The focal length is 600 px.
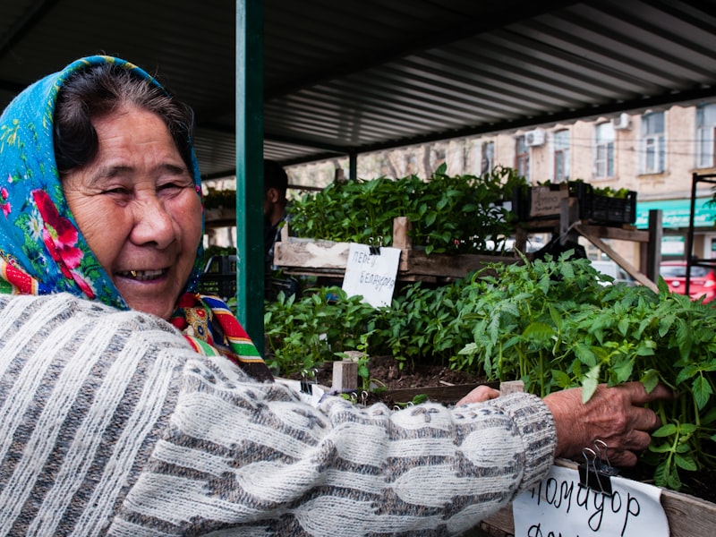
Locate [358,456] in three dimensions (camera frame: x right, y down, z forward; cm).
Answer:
(0, 29, 93)

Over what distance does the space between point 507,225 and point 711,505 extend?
2449mm

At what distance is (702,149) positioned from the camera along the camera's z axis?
2075 cm

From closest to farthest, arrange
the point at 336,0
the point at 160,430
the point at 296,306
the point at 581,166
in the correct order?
the point at 160,430 → the point at 296,306 → the point at 336,0 → the point at 581,166

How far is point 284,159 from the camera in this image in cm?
980

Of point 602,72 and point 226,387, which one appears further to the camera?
point 602,72

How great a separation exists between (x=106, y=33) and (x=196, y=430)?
15.4ft

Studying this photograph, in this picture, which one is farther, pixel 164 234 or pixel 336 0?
pixel 336 0

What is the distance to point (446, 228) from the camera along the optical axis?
3.24 meters

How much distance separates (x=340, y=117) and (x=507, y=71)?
236 cm

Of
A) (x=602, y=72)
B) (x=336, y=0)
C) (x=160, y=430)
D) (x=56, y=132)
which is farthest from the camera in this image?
(x=602, y=72)

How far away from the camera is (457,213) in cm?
328

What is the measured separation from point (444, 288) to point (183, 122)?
190 centimetres

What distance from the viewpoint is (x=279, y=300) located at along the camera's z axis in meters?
3.10

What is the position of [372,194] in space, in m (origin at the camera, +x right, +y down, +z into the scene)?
(0.08, -0.42, 3.39)

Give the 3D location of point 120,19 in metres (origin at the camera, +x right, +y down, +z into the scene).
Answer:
(-1.73, -1.82, 4.35)

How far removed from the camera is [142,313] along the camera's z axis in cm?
98

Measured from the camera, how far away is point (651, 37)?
165 inches

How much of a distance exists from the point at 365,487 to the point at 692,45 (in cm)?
448

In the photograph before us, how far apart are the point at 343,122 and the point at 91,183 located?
243 inches

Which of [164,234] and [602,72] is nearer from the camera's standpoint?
[164,234]

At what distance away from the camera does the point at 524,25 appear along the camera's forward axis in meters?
4.12

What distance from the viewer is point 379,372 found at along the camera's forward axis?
2775 mm
